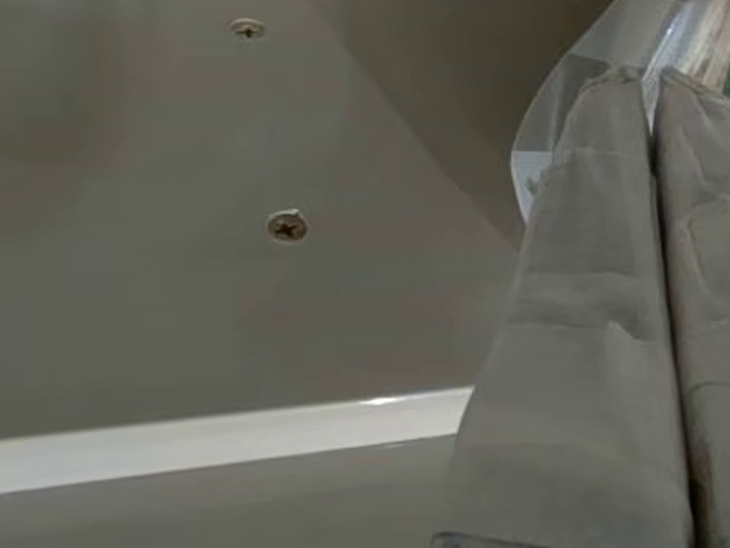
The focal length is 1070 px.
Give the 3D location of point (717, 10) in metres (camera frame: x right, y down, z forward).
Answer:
(0.065, -0.049, 0.188)

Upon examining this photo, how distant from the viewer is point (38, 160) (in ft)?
0.76

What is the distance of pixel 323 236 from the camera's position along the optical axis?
0.738 ft

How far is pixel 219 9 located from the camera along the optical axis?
10.55 inches

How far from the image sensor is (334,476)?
0.21m

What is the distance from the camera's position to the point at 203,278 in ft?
0.70

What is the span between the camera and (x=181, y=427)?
0.20 meters

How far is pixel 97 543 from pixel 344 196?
83 mm

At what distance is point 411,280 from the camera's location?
8.69 inches

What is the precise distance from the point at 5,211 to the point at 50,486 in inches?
2.18

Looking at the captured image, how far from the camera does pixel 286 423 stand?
20.2cm

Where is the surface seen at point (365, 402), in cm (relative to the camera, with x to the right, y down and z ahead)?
(0.1, 2.3, 20.3)

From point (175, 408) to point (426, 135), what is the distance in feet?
0.29

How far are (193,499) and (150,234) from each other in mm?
53

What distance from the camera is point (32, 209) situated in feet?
0.73

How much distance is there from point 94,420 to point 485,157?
0.10m

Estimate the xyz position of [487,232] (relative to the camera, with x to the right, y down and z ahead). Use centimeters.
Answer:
(2.7, -0.9, 23.1)
